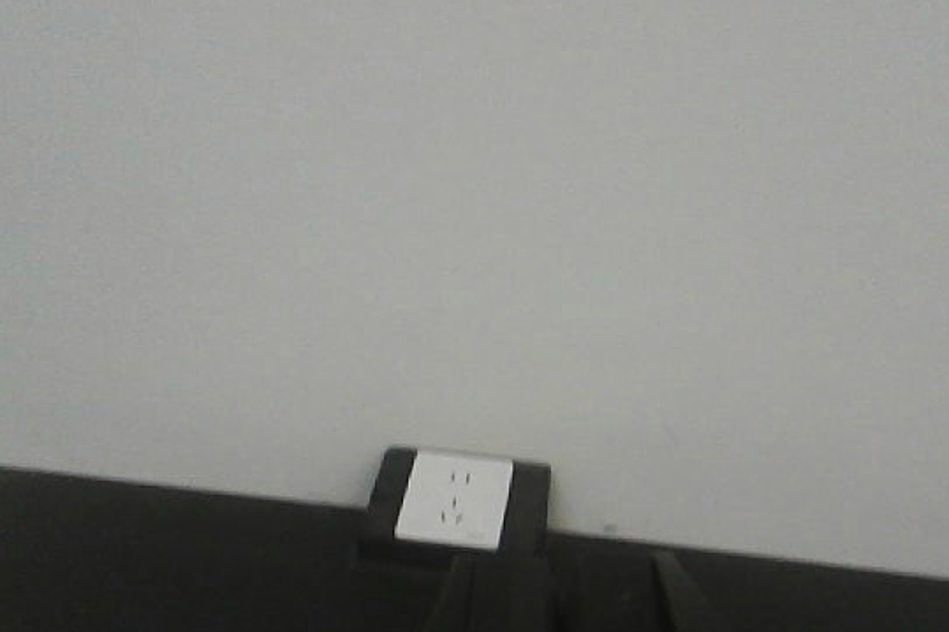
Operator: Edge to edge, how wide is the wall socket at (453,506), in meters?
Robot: The span of the wall socket at (453,506) from edge to edge is 0.085 meters.
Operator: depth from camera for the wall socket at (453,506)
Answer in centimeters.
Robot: Along the camera's viewing axis, the wall socket at (453,506) is 73.3 centimeters out.
